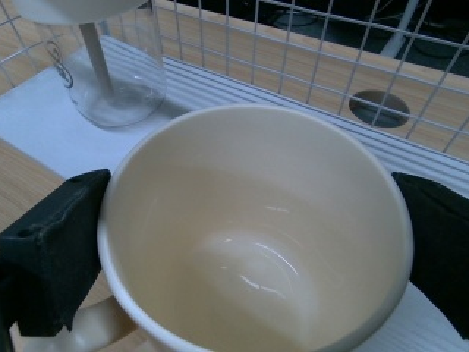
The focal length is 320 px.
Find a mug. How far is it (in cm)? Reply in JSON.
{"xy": [255, 232], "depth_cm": 14.1}
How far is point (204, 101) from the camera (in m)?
0.255
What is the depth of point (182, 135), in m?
0.107
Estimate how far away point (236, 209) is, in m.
0.137
